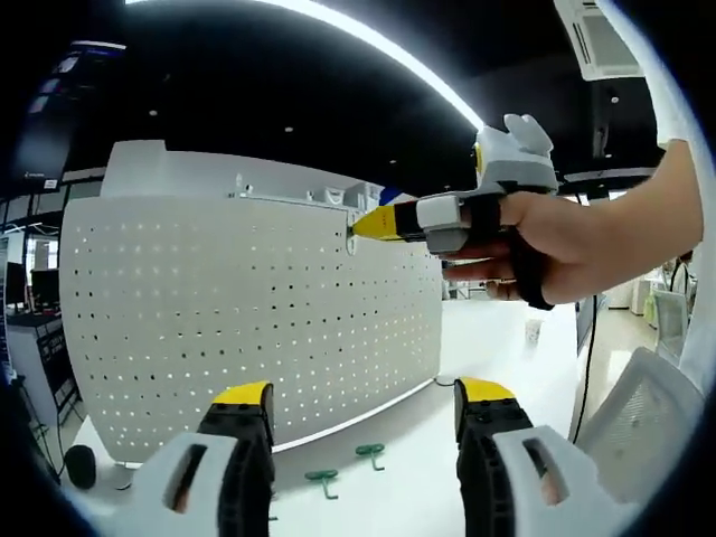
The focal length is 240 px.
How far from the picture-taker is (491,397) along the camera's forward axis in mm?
79

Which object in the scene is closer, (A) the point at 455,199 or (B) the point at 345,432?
(A) the point at 455,199

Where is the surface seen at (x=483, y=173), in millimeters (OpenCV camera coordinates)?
(95, -77, 155)

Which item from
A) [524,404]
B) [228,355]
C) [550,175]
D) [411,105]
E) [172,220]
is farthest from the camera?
[411,105]

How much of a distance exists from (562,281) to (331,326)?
0.996 feet

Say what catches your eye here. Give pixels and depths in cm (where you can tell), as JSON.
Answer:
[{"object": "chair", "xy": [643, 408]}, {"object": "white pegboard mounting plate", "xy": [224, 324], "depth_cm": 25.0}, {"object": "white table", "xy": [492, 347], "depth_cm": 70.4}]

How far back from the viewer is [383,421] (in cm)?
37.2

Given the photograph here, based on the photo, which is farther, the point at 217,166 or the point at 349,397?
the point at 217,166

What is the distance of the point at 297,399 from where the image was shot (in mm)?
306

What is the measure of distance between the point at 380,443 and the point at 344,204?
2.93 m

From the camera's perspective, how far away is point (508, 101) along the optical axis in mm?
1830

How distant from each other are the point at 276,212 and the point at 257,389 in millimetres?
256

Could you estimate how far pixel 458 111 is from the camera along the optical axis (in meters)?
1.82

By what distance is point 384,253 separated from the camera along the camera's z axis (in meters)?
0.42

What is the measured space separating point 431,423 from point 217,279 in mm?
408

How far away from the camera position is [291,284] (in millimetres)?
311

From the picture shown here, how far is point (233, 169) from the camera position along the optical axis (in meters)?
2.39

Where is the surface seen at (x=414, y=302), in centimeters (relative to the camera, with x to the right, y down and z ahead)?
(10.9, 6.1, 47.8)
